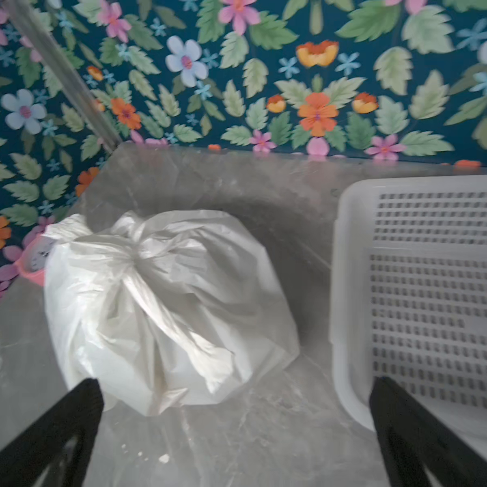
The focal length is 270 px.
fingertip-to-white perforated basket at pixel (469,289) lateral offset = Right 301 millimetres.
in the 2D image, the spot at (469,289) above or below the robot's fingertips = Above.
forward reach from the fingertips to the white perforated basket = 221 millimetres.
